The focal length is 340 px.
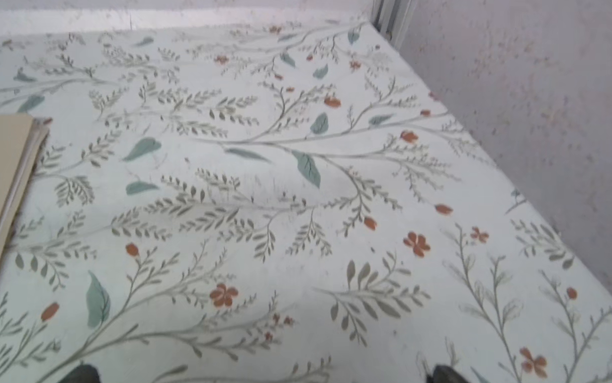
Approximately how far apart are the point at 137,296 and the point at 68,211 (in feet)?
0.26

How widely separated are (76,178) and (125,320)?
11.3cm

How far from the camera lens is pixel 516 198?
0.882ft

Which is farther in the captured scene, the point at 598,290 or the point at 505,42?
the point at 505,42

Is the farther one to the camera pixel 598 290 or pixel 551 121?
pixel 551 121

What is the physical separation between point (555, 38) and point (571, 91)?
4.4cm

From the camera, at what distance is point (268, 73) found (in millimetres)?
338

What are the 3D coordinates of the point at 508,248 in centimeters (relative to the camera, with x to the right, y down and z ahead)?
(12.9, 3.5, 23.7)

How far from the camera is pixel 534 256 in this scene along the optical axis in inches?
9.30

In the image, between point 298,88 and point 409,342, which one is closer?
point 409,342

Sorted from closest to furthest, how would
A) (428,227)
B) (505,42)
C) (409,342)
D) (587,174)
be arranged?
(409,342), (428,227), (587,174), (505,42)

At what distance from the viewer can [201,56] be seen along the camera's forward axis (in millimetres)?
344

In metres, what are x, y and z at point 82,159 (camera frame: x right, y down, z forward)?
(-0.167, -0.022, 0.233)

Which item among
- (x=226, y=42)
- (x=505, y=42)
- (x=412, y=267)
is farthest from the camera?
(x=226, y=42)

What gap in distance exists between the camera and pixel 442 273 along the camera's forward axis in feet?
0.71

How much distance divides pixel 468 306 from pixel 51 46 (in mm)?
429

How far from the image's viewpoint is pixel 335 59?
37.1cm

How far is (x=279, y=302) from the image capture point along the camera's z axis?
188 millimetres

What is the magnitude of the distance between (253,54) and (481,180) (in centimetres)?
24.5

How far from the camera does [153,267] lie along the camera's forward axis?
18.9 cm

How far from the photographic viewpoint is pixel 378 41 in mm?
409

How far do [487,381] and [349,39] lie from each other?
0.34 metres

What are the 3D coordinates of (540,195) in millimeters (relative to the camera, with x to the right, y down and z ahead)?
(206, 4, 328)
